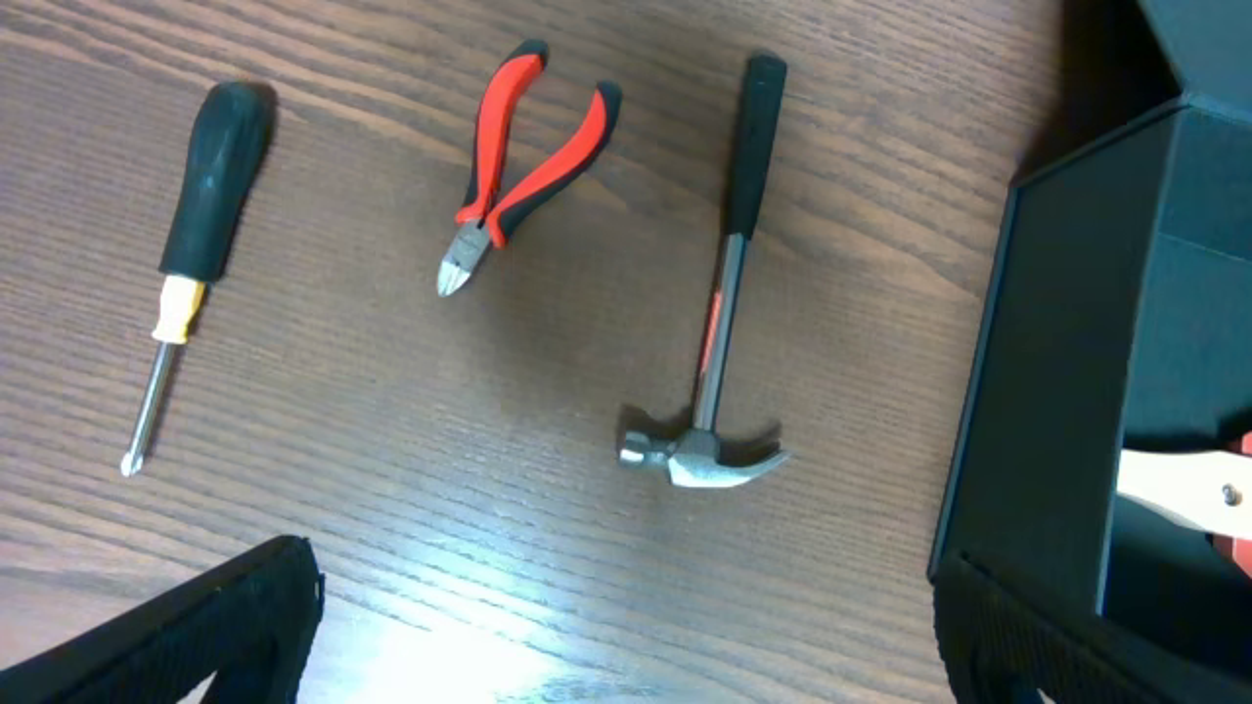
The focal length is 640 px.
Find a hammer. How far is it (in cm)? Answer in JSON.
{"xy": [685, 456], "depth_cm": 24.5}
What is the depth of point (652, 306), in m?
0.263
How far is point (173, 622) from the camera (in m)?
0.067
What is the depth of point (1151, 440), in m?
0.277
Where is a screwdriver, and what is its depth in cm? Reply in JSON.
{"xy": [231, 126], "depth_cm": 23.4}
